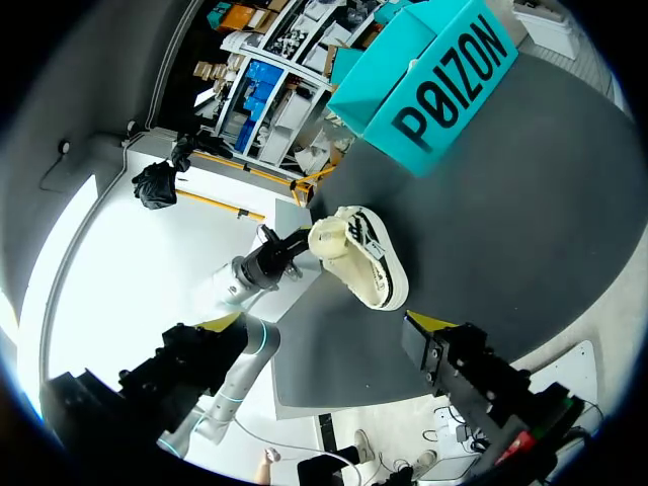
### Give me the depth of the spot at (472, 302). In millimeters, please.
roughly 232 mm

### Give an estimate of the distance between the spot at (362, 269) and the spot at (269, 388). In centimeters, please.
roughly 113.4 cm

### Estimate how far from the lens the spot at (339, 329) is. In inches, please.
roughly 18.3 in

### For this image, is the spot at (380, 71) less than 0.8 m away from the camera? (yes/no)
yes

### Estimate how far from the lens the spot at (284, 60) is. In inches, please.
roughly 56.7 in

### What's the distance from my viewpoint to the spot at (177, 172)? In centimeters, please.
roughly 174.9 cm

